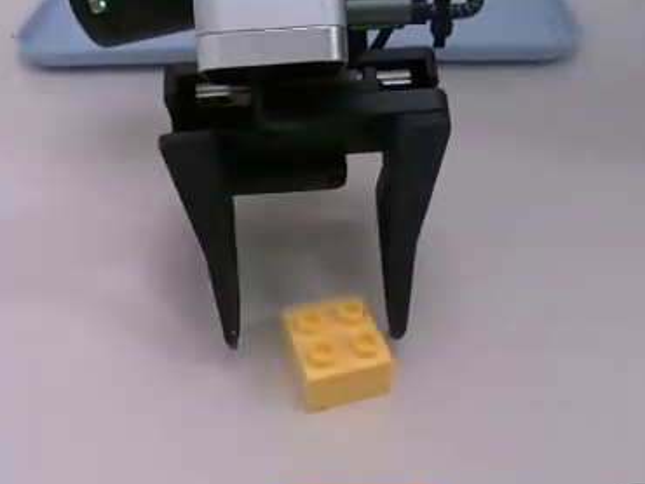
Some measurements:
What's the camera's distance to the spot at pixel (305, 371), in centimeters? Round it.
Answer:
The camera is 24cm from the spot at pixel (305, 371).
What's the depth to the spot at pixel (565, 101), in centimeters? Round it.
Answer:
Estimated at 42cm.
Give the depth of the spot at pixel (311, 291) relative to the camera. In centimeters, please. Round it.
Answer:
29cm or so.
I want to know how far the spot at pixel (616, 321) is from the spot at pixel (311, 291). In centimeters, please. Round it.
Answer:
Somewhere around 12cm.
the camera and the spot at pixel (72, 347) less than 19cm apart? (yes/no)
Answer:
No
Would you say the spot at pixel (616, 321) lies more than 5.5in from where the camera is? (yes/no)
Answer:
Yes
